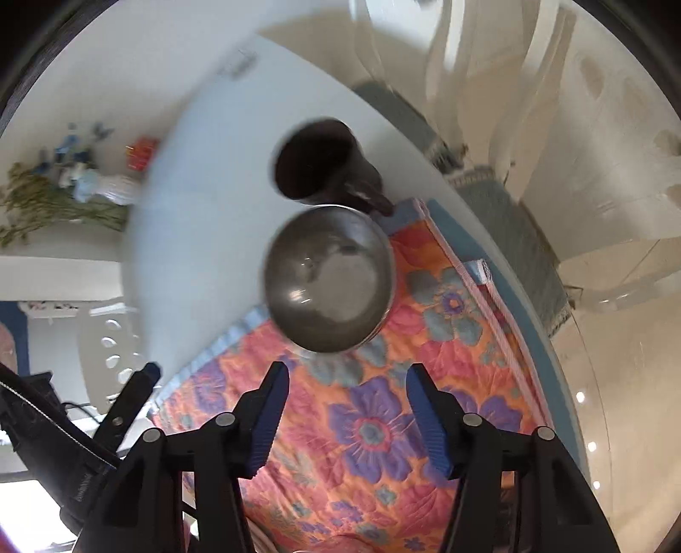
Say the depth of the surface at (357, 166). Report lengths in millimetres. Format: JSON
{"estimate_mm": 172}
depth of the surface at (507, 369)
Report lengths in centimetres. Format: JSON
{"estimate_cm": 18.8}
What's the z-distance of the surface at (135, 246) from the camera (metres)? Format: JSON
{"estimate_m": 0.539}
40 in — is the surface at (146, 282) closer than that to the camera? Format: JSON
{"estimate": true}
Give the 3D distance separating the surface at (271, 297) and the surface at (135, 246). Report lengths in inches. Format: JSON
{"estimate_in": 24.0}
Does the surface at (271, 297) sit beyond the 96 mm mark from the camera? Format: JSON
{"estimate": true}
